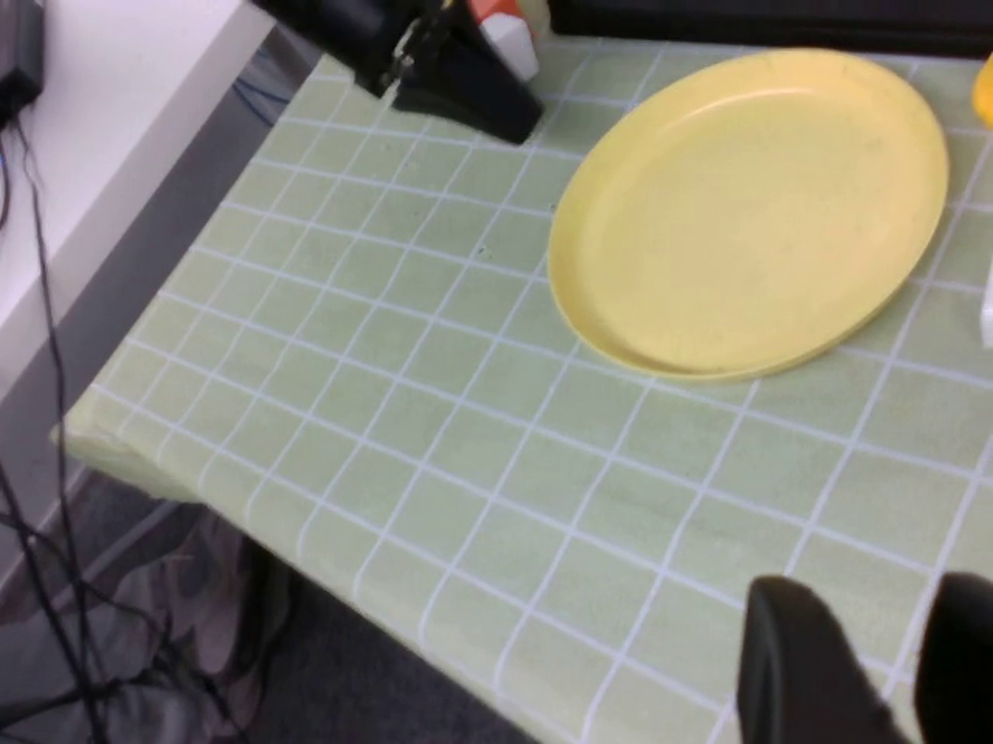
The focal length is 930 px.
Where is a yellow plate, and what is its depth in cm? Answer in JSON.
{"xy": [756, 208], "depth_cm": 44.5}
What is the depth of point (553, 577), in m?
0.414
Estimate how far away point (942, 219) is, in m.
0.400
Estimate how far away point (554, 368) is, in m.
0.465
